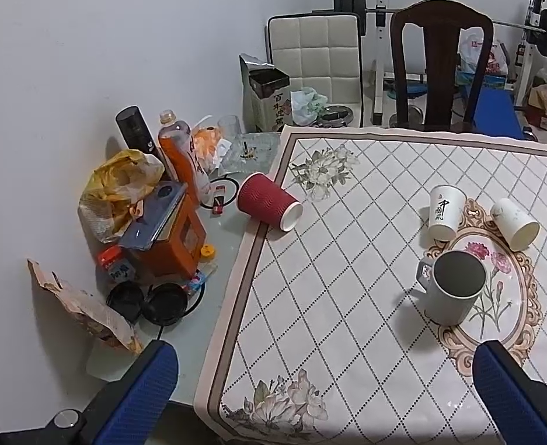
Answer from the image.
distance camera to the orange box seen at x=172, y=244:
59.6 centimetres.
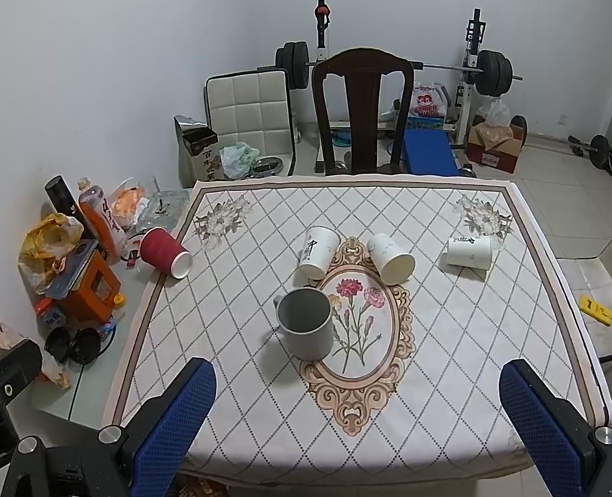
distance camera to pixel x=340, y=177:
90.2 centimetres.
